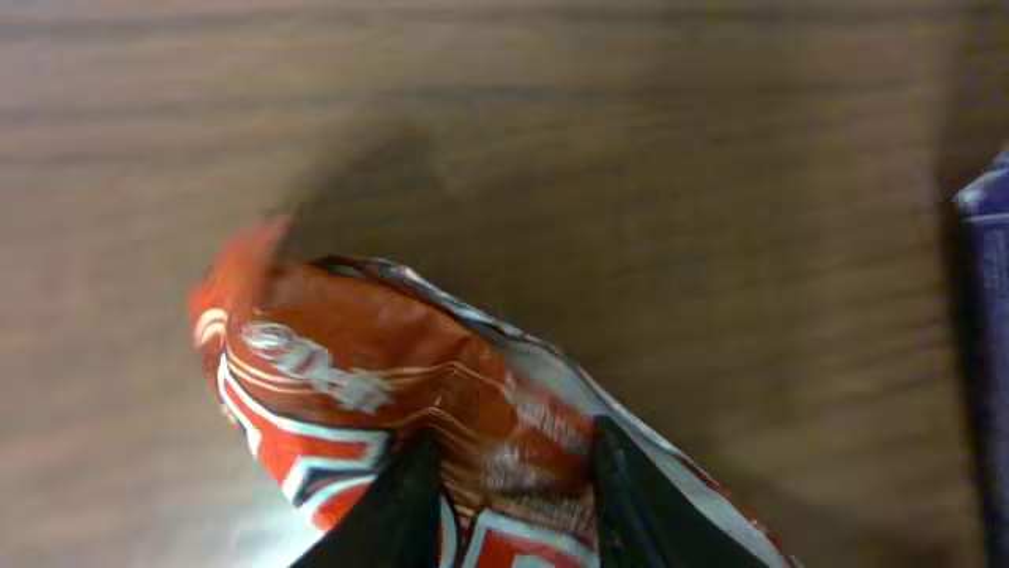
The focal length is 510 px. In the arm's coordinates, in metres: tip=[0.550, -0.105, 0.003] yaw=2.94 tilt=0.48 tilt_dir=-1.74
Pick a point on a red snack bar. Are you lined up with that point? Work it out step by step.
Red snack bar: pixel (380, 396)
Where the gripper would land: (498, 469)
Error right in the image ≈ -0.019 m
Error up in the image ≈ 0.015 m
Image right, in the arm's axes = (cos(yaw), sin(yaw)) = (cos(2.94), sin(2.94)) = (-0.980, 0.200)
Image up, in the arm's axes = (-sin(yaw), cos(yaw)) = (-0.200, -0.980)
Move = error right × image right + error up × image up = -0.019 × (-0.980, 0.200) + 0.015 × (-0.200, -0.980) = (0.016, -0.018) m
Goal = tip + move = (0.550, -0.105) + (0.016, -0.018) = (0.566, -0.123) m
Distance to move = √(0.016² + (-0.018)²) = 0.024 m
Lined up (within 0.02 m)? 0.024 ≥ 0.02, so no
